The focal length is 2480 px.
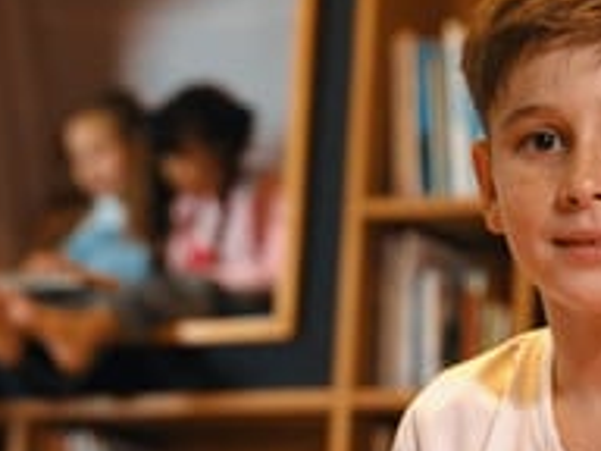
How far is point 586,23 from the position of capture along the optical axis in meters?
1.42

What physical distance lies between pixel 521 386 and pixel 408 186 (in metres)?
2.21

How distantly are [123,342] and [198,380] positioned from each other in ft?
0.43

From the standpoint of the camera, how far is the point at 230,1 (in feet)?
14.0

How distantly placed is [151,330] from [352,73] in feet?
1.66

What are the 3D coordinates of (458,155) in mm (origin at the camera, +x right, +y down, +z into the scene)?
(235, -105, 3690)

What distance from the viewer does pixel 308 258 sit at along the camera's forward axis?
383 cm

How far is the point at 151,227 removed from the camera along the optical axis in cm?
417

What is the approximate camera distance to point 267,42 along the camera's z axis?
4224 mm

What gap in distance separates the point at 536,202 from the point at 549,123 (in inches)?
1.8

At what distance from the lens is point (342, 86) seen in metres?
3.86

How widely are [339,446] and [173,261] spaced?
0.57 meters

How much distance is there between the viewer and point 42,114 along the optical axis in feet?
14.5

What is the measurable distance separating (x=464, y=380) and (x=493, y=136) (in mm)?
182

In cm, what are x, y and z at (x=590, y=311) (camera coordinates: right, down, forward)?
(17, 5, 145)

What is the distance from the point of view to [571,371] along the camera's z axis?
150 cm

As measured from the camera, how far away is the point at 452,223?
372 cm

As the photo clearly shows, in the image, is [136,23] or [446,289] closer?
[446,289]

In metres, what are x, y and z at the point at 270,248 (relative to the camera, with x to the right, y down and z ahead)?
(-0.05, 0.04, 4.02)
